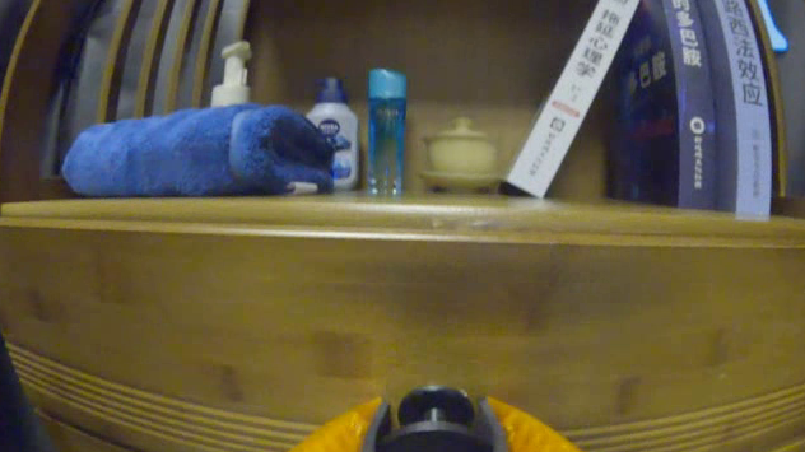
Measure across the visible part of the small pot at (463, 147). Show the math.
True size ≈ 6.7 cm
Edge pixels: (427, 145), (494, 145)
Size in the image = 494 - 427 = 67 px
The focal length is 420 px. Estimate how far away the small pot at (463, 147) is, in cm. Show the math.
Depth = focal length × true size / size in the image = 420 × 6.7 / 67 = 42.0 cm
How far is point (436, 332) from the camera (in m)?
0.14
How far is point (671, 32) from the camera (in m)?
0.25
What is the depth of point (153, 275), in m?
0.13
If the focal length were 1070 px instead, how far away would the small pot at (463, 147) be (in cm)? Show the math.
Depth = focal length × true size / size in the image = 1070 × 6.7 / 67 = 107.0 cm
